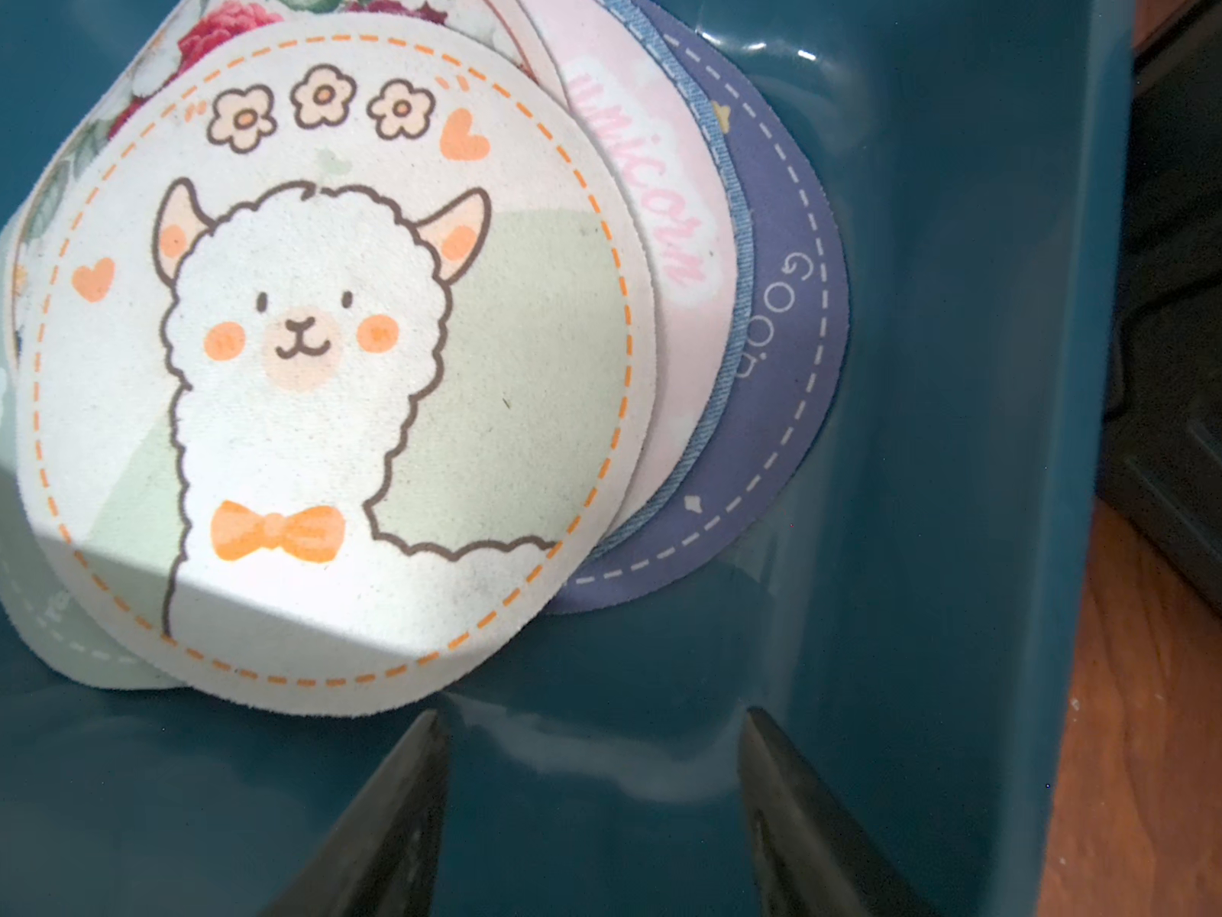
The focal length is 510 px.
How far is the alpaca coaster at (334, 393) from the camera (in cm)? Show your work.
True span ≈ 17.4 cm
Edge pixels: (104, 626), (560, 108)
Apparent span = √((560 − 104)² + (626 − 108)²) = 690 px
Distance from the camera = focal length × true span / apparent span = 510 × 17.4 / 690 = 12.9 cm
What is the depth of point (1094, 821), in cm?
13.4
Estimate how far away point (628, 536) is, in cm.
14.1
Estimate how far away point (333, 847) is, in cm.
6.5
